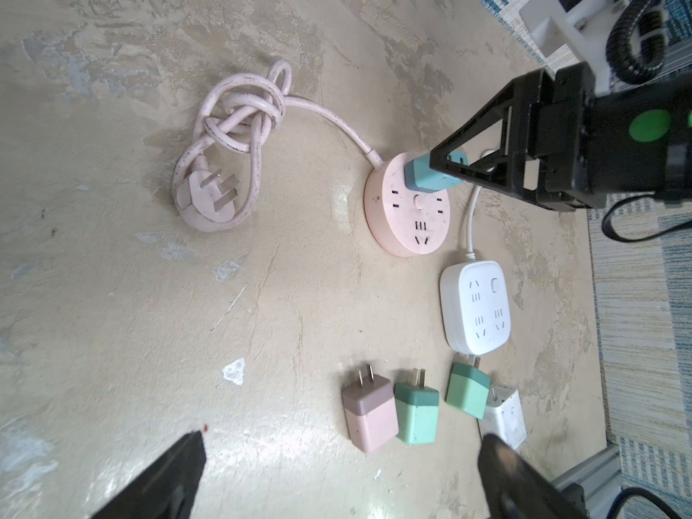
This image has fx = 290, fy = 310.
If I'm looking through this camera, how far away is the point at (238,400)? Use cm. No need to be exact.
21 centimeters.
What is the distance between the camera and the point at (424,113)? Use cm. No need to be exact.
37 centimeters.
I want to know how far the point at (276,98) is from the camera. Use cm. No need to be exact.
21 centimeters.
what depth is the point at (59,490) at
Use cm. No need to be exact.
16 centimeters.
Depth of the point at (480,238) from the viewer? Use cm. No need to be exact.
41 centimeters.
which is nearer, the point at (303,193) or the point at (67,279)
The point at (67,279).
